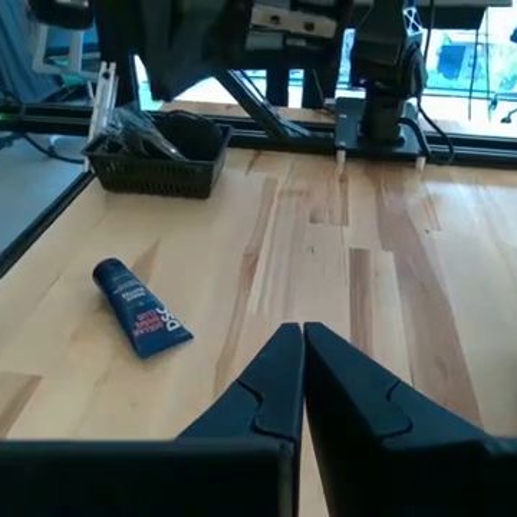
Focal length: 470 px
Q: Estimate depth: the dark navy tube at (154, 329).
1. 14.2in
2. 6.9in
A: 1. 14.2in
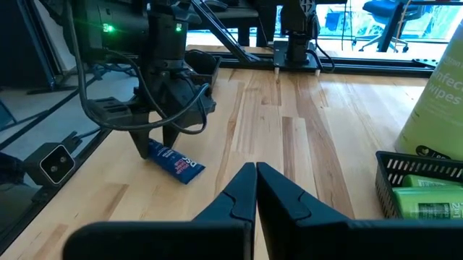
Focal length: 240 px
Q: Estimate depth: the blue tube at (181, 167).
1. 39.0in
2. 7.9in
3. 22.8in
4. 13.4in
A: 4. 13.4in
